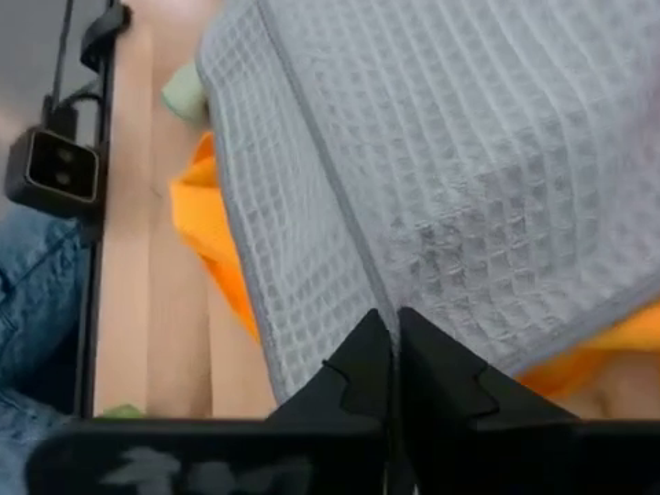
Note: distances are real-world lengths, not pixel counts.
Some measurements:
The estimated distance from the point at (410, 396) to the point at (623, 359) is 0.101 meters.
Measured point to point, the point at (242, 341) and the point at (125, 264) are 0.112 meters apart.
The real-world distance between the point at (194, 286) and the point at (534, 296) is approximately 0.182 meters.
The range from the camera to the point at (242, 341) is 0.224 meters.
